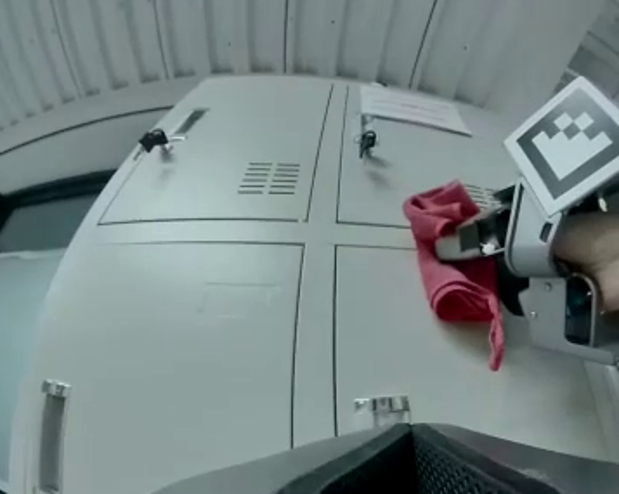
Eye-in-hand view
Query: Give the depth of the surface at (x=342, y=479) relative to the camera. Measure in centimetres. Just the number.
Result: 5.8
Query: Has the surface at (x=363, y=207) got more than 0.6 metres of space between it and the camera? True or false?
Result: false
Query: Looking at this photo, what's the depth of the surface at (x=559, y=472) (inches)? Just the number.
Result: 1.3
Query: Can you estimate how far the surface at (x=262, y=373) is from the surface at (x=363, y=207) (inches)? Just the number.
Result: 8.0
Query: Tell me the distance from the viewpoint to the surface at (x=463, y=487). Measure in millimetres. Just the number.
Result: 49
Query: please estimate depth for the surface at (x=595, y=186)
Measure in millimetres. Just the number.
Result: 77
